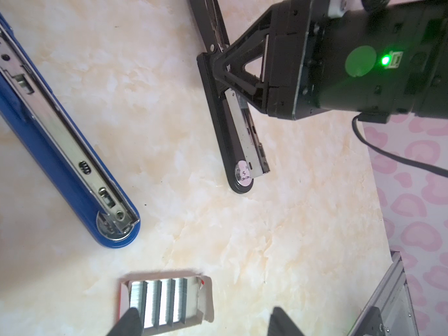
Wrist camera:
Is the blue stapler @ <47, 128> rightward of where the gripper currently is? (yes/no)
No.

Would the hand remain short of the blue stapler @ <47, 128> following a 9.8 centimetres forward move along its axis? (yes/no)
No.

